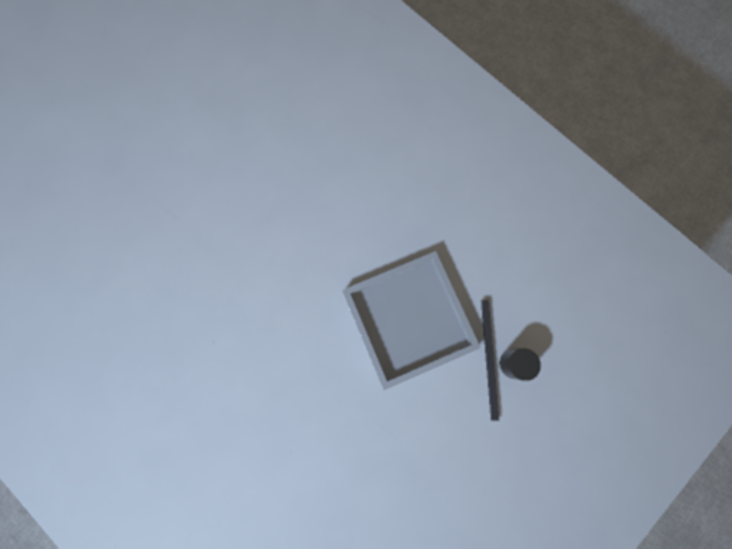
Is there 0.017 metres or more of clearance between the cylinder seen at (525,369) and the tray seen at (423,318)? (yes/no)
Yes.
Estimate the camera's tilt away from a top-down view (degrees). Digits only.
10
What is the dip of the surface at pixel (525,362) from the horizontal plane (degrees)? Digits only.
0
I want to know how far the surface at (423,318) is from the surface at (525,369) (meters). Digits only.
0.128
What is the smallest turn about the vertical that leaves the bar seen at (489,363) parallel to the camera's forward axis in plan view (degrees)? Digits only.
3
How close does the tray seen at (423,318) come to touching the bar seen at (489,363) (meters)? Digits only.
0.010
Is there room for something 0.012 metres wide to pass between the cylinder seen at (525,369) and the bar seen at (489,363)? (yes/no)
No.
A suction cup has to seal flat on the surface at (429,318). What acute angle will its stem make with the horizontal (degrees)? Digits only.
90
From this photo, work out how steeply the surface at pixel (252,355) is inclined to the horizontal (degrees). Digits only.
0
